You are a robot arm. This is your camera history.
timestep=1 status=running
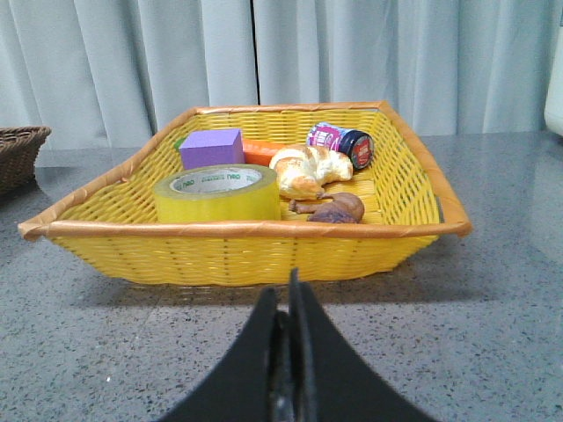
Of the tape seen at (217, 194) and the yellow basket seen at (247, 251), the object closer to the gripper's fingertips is the yellow basket.
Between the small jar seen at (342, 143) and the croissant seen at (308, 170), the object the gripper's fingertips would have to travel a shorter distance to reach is the croissant.
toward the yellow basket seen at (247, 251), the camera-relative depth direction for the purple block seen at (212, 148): closer
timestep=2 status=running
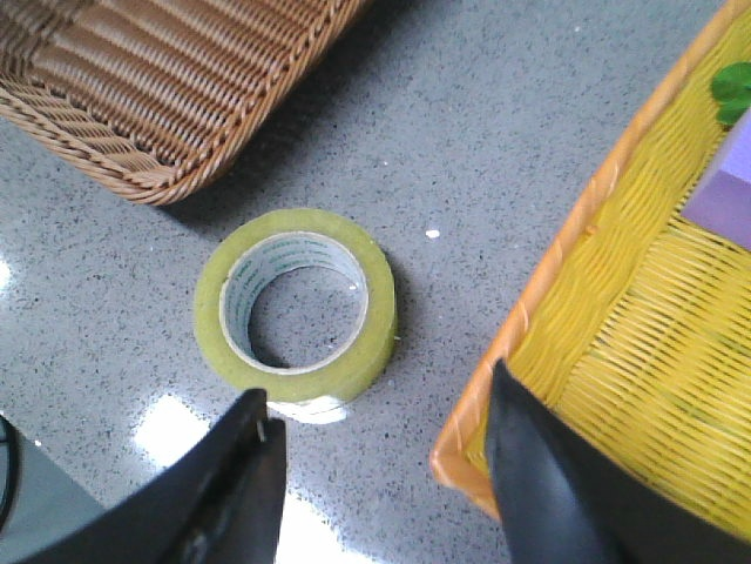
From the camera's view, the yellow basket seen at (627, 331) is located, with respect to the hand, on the right.
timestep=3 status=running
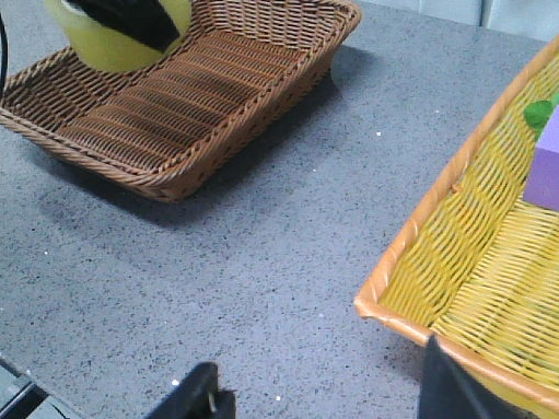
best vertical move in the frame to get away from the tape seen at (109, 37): down
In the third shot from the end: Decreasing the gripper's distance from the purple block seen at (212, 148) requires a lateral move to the left.
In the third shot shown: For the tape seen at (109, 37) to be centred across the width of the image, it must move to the right.
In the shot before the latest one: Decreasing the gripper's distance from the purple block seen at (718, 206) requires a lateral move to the right.
